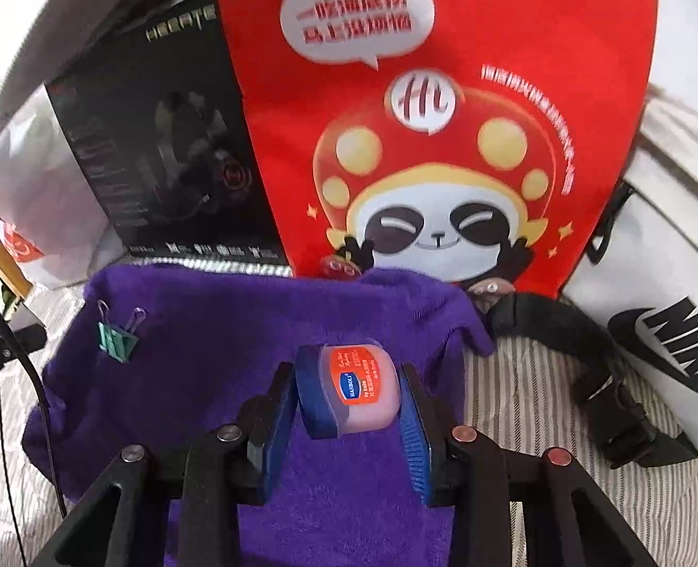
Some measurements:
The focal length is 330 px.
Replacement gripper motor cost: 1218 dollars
Q: Find the depth of the blue lid at (316, 393). A rough figure will do.
A: Approx. 10 cm.
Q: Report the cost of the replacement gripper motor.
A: 1218 dollars
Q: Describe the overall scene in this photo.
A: A black two-fingered gripper holds a small pink jar with a blue lid above a purple cloth on striped fabric. Behind it stand a red bag with a cartoon panda in a mushroom hat and a black box, with a white Nike bag and a black buckled strap to the right. A small green binder clip rests on the left part of the cloth.
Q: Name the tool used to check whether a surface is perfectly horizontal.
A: A spirit level
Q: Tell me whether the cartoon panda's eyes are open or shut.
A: The cartoon panda's eyes are shut in a smile.
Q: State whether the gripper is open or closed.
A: Closed around a small jar
